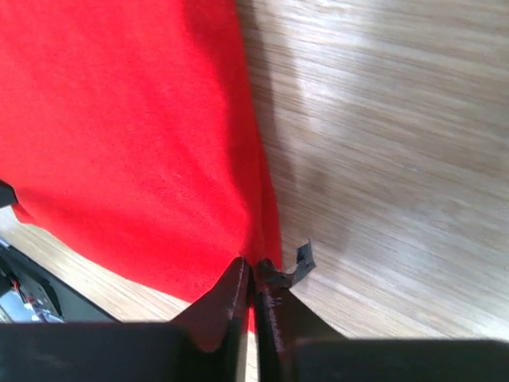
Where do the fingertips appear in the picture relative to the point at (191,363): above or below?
Above
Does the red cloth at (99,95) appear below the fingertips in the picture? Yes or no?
No
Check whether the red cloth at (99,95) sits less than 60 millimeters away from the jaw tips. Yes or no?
No
